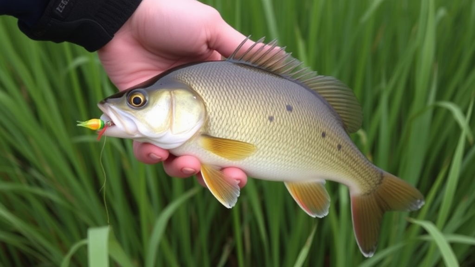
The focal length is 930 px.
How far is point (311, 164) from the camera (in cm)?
78.2
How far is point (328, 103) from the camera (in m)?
0.798
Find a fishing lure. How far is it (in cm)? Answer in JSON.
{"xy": [96, 125], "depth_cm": 73.1}
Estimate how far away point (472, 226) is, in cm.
95.2
